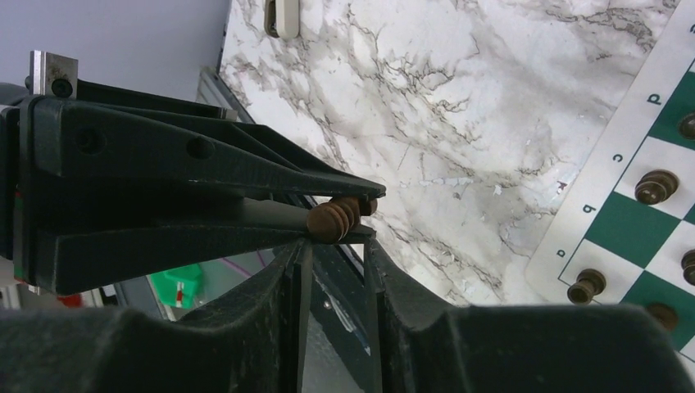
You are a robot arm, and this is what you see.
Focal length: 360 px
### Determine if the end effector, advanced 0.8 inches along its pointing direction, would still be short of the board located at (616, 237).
Yes

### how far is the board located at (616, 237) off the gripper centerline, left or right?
7.0 inches right

